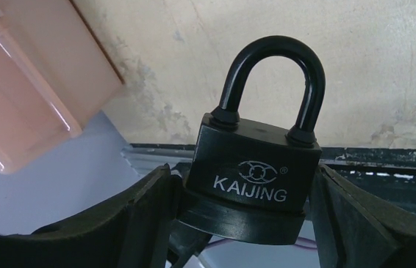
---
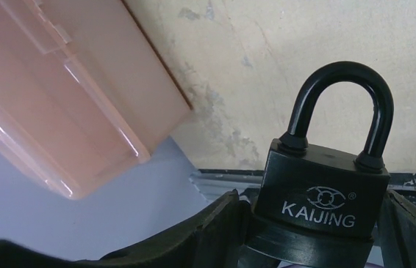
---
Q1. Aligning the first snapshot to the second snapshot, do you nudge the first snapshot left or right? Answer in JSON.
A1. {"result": "right"}

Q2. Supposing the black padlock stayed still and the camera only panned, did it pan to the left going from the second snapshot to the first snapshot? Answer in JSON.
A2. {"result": "no"}

